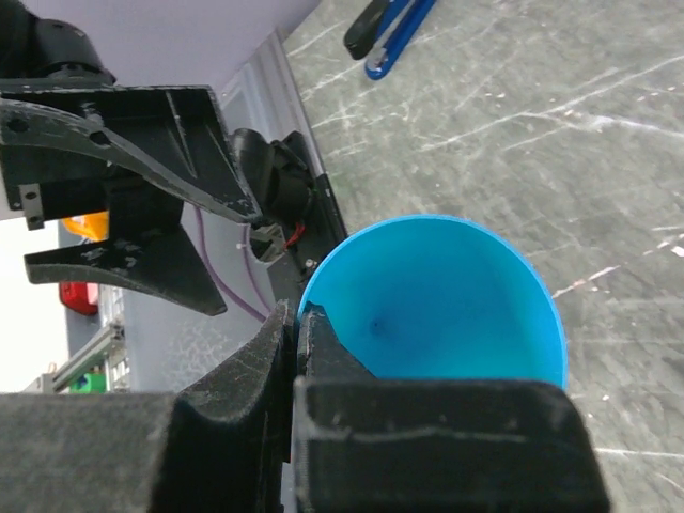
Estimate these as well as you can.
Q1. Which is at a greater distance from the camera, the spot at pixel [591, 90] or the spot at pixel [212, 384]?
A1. The spot at pixel [591, 90] lies farther out.

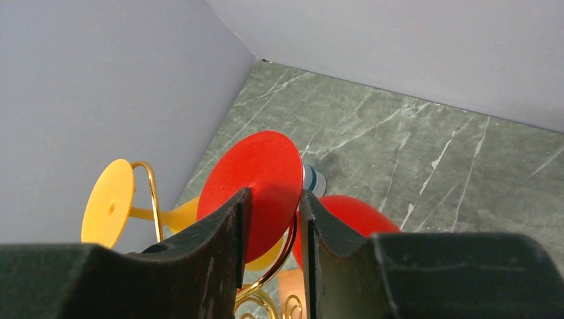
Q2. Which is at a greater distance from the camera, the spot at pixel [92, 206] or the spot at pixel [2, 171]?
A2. The spot at pixel [2, 171] lies farther out.

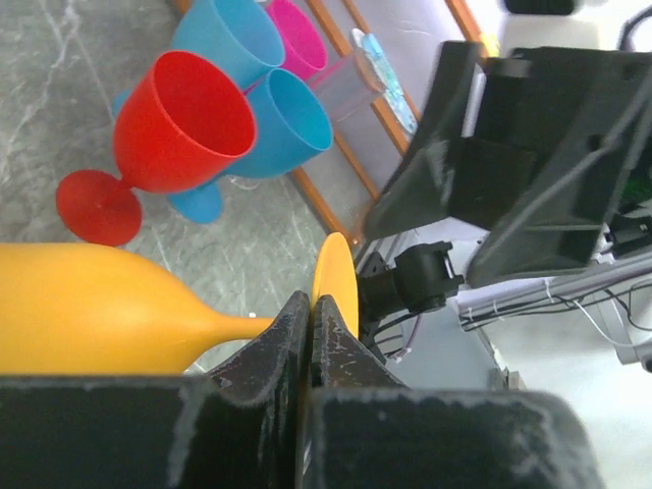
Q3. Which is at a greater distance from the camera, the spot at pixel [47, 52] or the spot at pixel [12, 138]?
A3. The spot at pixel [47, 52] lies farther out.

